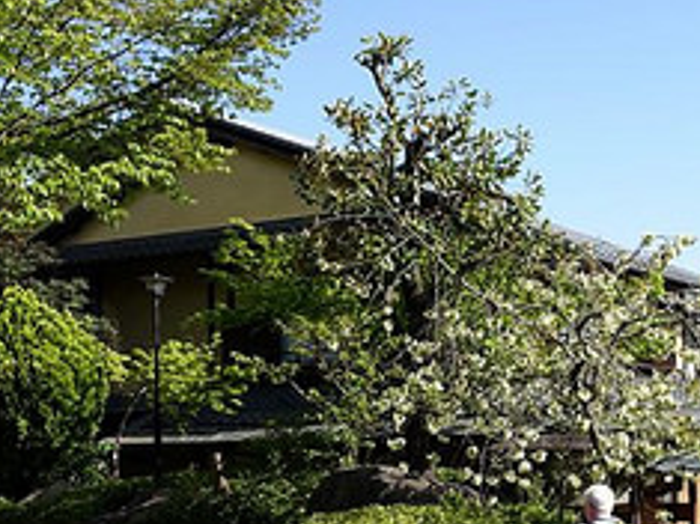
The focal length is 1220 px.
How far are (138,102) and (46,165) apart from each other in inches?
111

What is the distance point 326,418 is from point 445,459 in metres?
1.82

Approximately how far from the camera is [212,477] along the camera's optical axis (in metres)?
20.3

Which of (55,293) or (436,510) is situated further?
(55,293)

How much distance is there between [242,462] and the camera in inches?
958

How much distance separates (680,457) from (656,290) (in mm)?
2293

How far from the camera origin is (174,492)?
18.9 meters

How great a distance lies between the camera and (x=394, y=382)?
15526mm

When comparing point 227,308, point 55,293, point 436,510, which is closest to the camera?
point 436,510

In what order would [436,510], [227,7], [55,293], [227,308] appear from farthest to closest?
[55,293]
[227,308]
[227,7]
[436,510]

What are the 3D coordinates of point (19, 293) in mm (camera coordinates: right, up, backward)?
(-5660, -600, -22560)

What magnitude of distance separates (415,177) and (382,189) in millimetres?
489

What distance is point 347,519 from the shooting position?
12.2 meters

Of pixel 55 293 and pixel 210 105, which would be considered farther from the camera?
pixel 55 293

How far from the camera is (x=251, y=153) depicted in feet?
89.1

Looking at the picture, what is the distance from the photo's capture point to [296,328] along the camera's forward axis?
56.6 feet

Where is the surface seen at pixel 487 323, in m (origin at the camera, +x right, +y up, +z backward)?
(1.68, -0.74, -14.91)

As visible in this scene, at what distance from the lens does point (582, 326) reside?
47.1 feet

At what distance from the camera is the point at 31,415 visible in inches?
904

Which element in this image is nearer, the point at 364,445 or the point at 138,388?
the point at 364,445

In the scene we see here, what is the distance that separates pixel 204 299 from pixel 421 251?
13.3m

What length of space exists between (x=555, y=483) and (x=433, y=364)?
240 cm

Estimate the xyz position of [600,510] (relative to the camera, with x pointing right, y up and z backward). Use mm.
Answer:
(1839, -1837, -8784)
